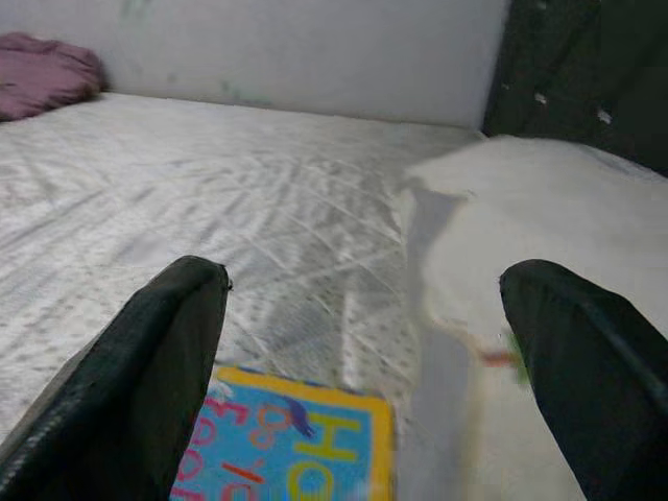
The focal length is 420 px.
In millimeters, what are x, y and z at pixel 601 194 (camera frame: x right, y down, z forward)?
(217, -43, 343)

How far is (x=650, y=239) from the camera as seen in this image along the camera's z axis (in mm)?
280

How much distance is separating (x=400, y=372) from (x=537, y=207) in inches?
7.50

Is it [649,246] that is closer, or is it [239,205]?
[649,246]

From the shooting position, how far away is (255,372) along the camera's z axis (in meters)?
0.378

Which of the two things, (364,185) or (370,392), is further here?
(364,185)

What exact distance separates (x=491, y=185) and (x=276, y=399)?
0.927 ft

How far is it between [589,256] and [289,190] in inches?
22.20

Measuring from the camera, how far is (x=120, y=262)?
1.690 feet

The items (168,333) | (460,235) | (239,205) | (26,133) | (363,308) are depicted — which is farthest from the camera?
(26,133)

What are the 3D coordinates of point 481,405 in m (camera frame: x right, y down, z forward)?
(0.079, 0.083, 0.225)

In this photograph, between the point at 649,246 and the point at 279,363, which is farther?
the point at 279,363

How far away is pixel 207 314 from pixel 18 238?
596mm

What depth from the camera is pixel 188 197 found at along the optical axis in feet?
2.326

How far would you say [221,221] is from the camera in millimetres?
639

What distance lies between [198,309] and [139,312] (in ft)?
0.049

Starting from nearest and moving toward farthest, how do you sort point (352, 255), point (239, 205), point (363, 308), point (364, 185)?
point (363, 308)
point (352, 255)
point (239, 205)
point (364, 185)

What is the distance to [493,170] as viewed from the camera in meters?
0.450

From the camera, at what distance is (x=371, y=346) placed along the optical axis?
0.432 m

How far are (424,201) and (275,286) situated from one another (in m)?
0.200

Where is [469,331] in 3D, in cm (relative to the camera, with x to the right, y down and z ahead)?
(8.7, 5.3, 27.2)

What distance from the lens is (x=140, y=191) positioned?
715 mm

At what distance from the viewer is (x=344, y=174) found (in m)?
0.876
